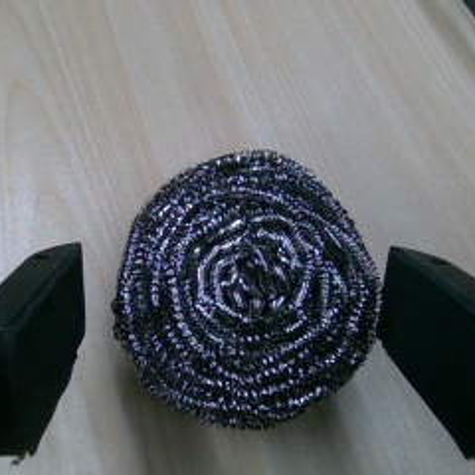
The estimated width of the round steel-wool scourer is two inches.
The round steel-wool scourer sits four inches from the camera.
